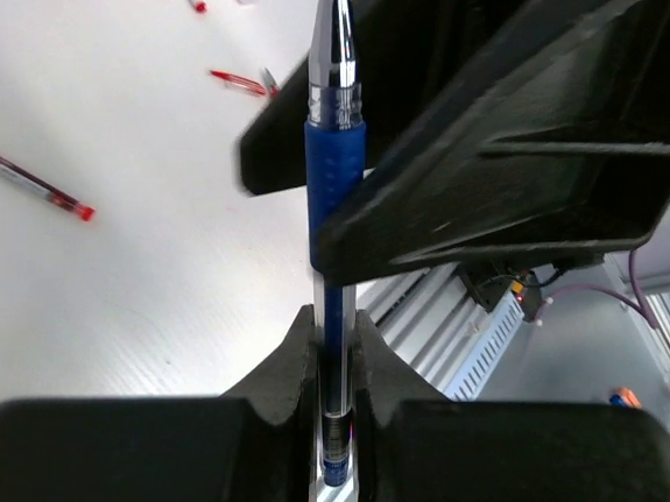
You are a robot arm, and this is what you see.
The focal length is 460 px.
true distance the surface at (x=361, y=6) to the surface at (x=548, y=411) (millimeters): 100
camera-to-surface at (x=541, y=42) distance (millimeters): 72
depth margin the surface at (x=125, y=11) over the surface at (x=485, y=70) (millimeters): 290
sensor-to-surface at (x=403, y=251) distance (millimeters): 87
